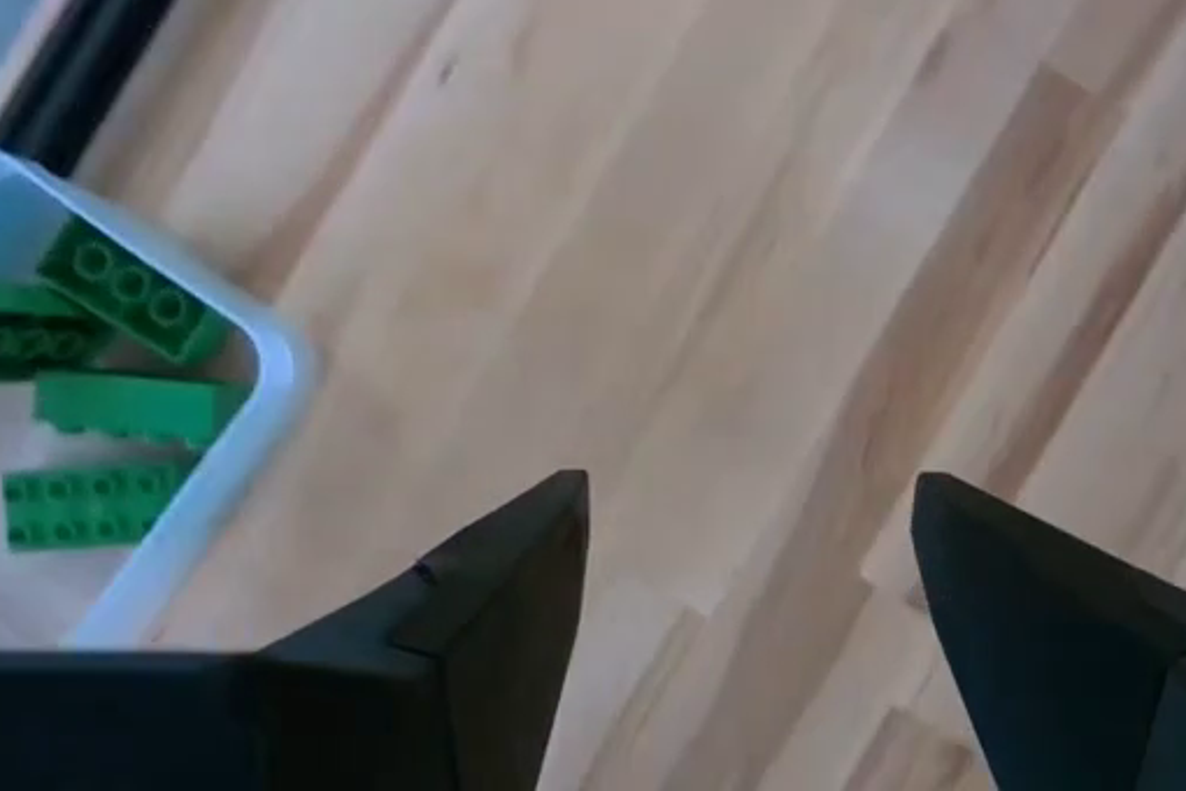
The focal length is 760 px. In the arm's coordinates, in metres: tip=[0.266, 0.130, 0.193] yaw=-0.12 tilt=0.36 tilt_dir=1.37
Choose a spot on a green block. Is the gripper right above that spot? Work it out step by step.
Green block: pixel (94, 271)
Going straight down, the gripper lands at: (707, 431)
Offset right in the image ≈ -0.237 m
Offset up in the image ≈ 0.064 m
Image right, in the arm's axes = (cos(yaw), sin(yaw)) = (cos(-0.12), sin(-0.12)) = (0.993, -0.120)
Image up, in the arm's axes = (-sin(yaw), cos(yaw)) = (0.120, 0.993)
Move = offset right · image right + offset up · image up = -0.237 · (0.993, -0.120) + 0.064 · (0.120, 0.993) = (-0.228, 0.092) m
New position = tip + move = (0.266, 0.130) + (-0.228, 0.092) = (0.038, 0.222) m
Length of the move = √((-0.228)² + 0.092²) = 0.246 m
Lined up (within 0.02 m)? 0.246 ≥ 0.02, so no
